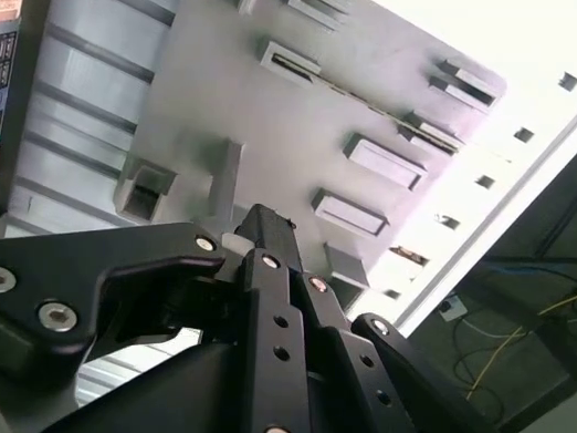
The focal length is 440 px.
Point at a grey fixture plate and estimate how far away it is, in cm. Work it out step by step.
Location: (211, 93)
Edges: (156, 74), (441, 172)
Apparent size = √((441 - 156)² + (172 - 74)²) = 301 px
Actual size ≈ 21.5 cm
Distance = focal length × actual size / apparent size = 440 × 21.5 / 301 = 31.4 cm
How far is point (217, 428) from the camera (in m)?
0.072
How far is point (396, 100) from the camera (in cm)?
29.5
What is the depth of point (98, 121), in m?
0.319
